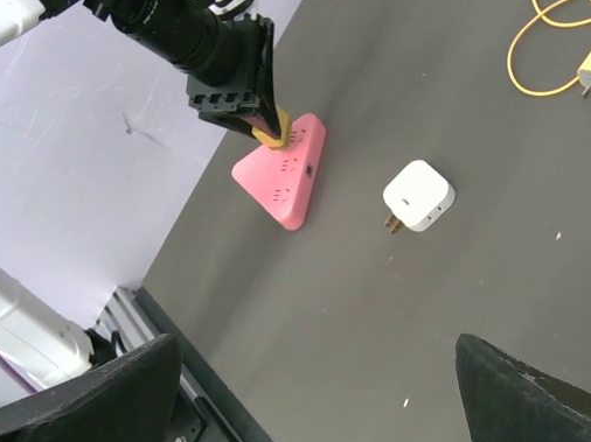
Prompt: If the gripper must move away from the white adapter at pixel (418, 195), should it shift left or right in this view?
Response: Left.

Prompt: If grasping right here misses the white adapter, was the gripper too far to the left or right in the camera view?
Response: Left.

